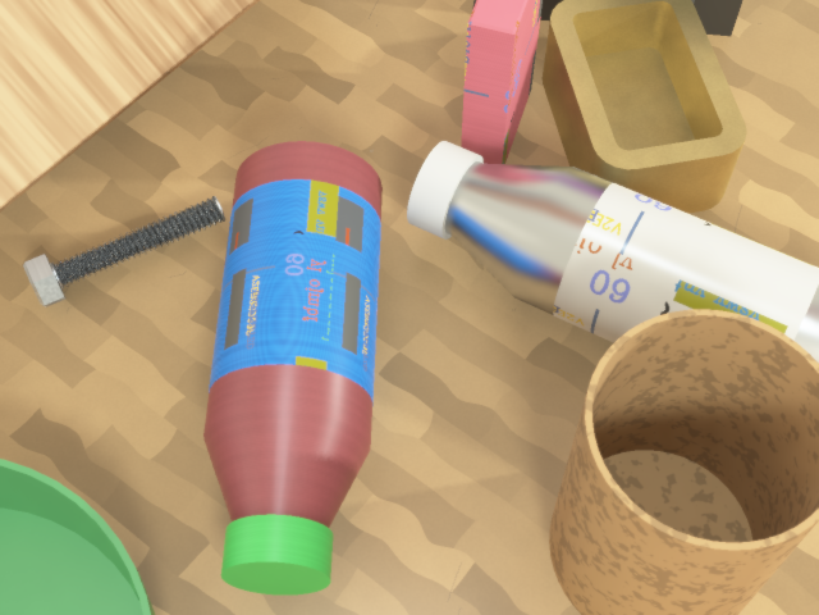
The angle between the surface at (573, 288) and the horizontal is 65 degrees.
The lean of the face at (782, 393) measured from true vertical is 0 degrees.
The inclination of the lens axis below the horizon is 60 degrees.
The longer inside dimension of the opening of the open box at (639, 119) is 0.063 metres.
